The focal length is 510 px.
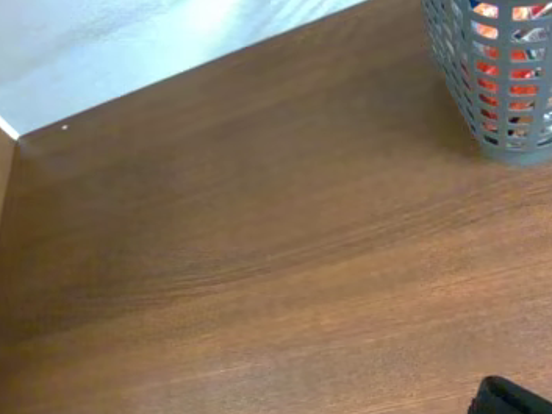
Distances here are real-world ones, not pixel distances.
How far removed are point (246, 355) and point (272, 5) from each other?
20.73 inches

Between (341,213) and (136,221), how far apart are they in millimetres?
290

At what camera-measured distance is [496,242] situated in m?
0.547

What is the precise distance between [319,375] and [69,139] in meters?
0.601

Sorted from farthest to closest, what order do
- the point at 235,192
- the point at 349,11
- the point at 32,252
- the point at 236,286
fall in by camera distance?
the point at 349,11 → the point at 32,252 → the point at 235,192 → the point at 236,286

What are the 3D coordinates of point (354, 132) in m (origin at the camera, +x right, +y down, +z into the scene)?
(0.099, -0.097, 0.678)

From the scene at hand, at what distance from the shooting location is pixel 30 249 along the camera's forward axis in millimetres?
743

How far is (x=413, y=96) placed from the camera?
681 millimetres

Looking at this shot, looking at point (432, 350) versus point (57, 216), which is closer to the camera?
point (432, 350)

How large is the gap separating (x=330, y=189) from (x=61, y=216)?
0.418m

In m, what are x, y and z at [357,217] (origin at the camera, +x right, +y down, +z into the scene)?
(0.093, 0.013, 0.609)

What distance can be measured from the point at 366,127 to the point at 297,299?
24.7 cm

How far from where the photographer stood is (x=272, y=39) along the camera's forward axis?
828 mm

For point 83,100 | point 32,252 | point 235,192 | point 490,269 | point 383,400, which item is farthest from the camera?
point 83,100

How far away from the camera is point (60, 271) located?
0.702 metres

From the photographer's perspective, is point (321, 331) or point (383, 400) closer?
point (383, 400)

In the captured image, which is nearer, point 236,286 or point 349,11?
point 236,286

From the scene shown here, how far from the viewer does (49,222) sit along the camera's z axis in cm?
76.3

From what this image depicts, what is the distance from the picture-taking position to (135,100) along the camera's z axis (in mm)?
856

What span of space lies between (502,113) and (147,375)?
46.5cm

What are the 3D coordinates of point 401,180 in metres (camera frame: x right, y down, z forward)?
(0.145, -0.031, 0.619)

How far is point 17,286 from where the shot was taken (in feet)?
2.325

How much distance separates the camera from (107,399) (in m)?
0.573
